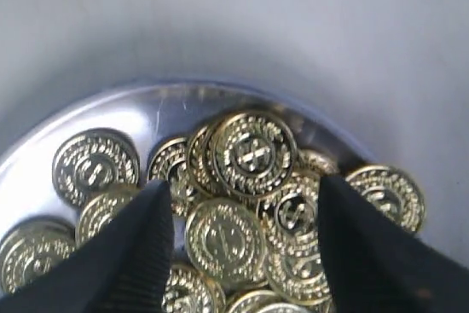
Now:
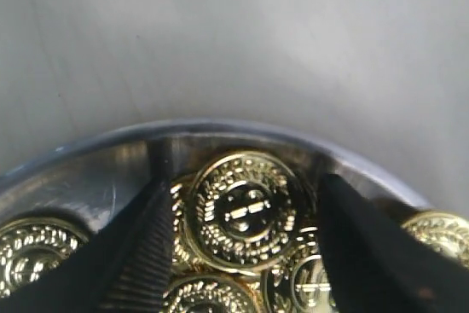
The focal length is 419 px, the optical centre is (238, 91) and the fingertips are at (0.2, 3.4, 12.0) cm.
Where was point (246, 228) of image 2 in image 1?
[253, 168]
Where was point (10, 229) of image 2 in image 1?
[84, 137]
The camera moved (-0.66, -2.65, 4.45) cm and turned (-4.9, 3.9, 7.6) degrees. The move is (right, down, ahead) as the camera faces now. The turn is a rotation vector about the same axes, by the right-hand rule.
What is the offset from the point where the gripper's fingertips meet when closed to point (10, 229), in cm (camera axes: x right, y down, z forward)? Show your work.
Match in image 1: (84, 137)
Lens distortion: small
With the camera's turn undone = (84, 137) rotated by (4.9, -3.9, -7.6) degrees = (57, 124)
Disparity in y = 124 − 229 = -105 px
Pixels from centre = 124 − 91 = 33 px
Depth = (focal length × move down − pixels from centre × move ahead) / disparity = (419 × (-2.65) − 33 × 4.45) / (-105) = (-1110.35 − 146.85) / (-105) = -1257.2 / (-105) = 12.0 cm
Right of the camera = (x − centre x) × depth / focal length = (10 − 238) × 12.0 / 419 = -6.5 cm
Down from the camera = (y − centre y) × depth / focal length = (229 − 91) × 12.0 / 419 = 4.0 cm
From the fingertips = (right, down, depth) − fingertips = (-6.5, 4.0, 12.0) − (0.2, 3.4, 12.0) = (-6.7, 0.6, 0.0) cm
Would closing now pinch that exact spot? no
